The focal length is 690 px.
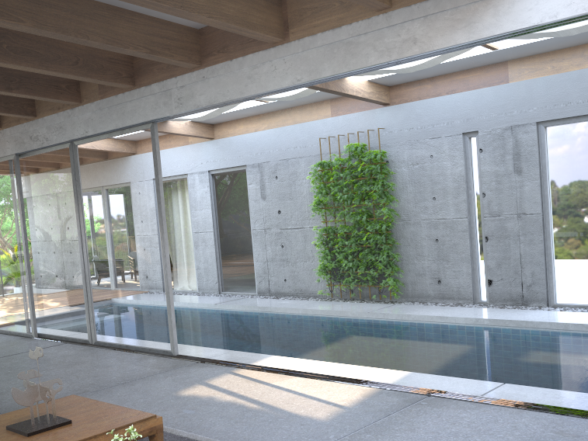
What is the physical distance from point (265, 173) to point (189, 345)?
14.8ft

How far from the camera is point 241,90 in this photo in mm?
6778

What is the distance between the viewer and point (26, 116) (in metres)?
9.41

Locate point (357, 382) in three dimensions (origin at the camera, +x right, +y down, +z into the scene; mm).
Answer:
(573, 1458, 6139)

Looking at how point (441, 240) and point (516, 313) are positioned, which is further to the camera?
point (441, 240)

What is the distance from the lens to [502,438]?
447 cm

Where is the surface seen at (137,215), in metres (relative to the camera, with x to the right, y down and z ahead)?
(-1.89, -0.06, 8.35)

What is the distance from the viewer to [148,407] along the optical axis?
5931 millimetres

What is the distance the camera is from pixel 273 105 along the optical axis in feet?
39.4

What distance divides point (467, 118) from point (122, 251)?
16.8 feet

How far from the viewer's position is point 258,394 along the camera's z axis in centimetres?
607

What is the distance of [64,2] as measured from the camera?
19.8 ft

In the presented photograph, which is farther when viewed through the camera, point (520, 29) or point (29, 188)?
point (29, 188)

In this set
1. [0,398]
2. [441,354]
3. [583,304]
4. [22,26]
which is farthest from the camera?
[583,304]

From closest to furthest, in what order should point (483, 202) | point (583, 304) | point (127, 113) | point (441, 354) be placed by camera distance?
1. point (441, 354)
2. point (127, 113)
3. point (583, 304)
4. point (483, 202)

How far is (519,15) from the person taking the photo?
483 cm

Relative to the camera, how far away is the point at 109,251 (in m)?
8.83

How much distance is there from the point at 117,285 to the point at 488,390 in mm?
5020

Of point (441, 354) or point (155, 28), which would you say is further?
point (441, 354)

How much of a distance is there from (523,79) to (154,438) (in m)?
7.15

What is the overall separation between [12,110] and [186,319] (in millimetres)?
4180

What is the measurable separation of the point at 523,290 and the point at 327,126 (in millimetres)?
4234

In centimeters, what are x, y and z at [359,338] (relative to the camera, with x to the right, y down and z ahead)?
(81, 147, 849)
